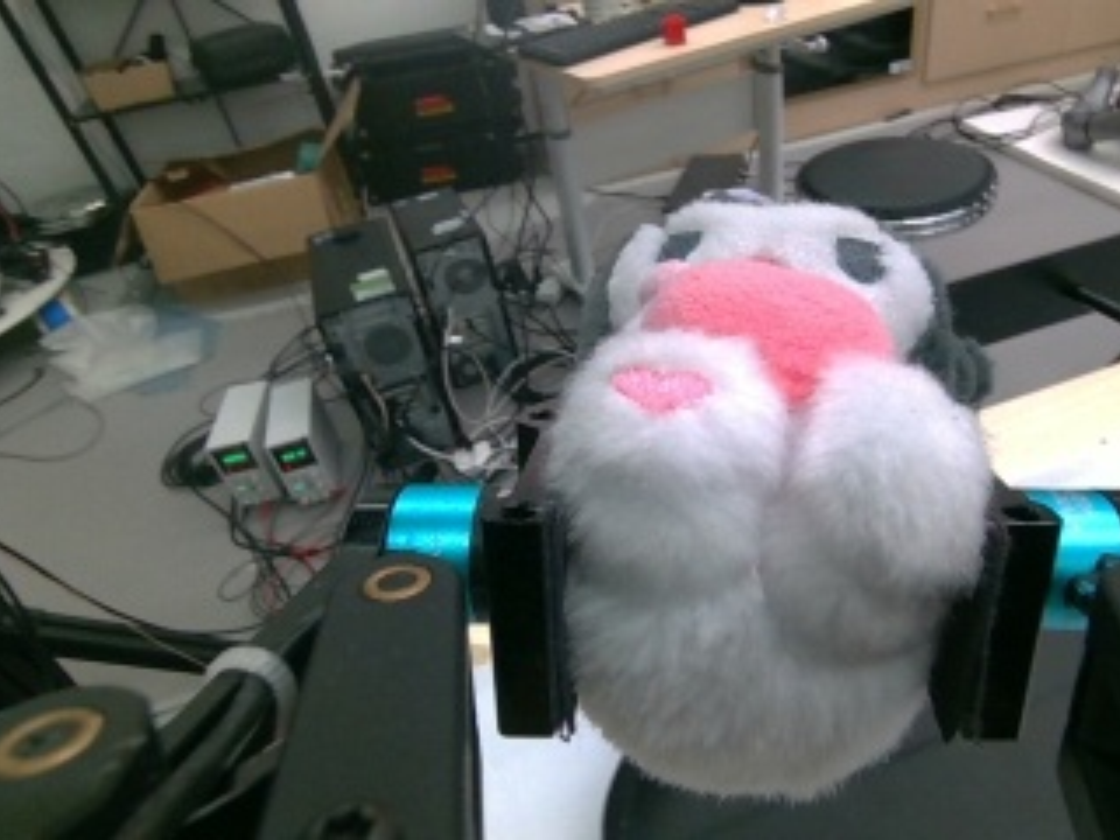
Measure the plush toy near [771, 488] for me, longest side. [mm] 75 mm
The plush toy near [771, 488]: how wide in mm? 46 mm
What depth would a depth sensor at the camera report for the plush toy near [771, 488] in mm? 73 mm
